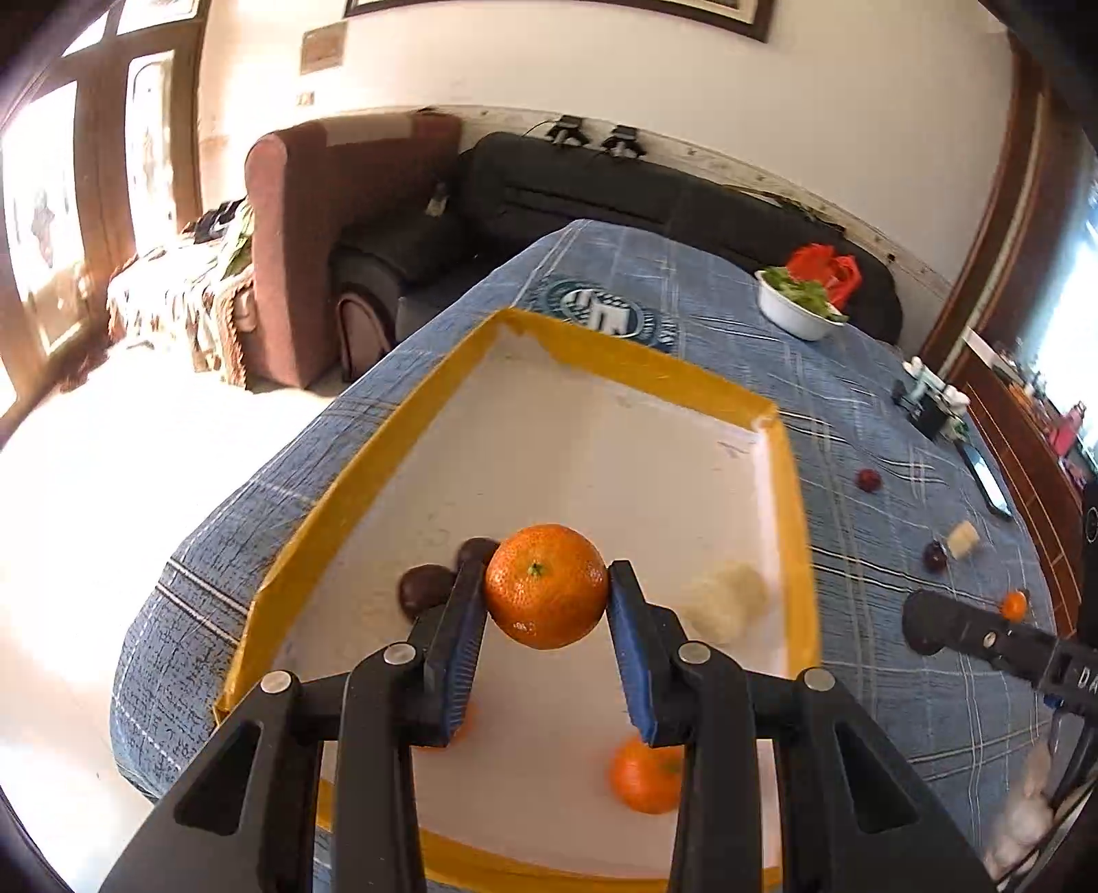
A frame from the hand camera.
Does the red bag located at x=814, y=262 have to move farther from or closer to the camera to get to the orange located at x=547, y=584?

closer

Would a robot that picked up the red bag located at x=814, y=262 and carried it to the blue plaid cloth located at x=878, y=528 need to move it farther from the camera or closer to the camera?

closer

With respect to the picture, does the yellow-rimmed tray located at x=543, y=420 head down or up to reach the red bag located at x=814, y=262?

up

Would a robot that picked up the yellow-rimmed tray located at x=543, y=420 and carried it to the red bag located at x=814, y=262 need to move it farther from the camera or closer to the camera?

farther

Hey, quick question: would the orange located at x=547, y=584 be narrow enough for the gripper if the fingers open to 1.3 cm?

no

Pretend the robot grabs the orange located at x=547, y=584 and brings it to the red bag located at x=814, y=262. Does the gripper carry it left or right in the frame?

right

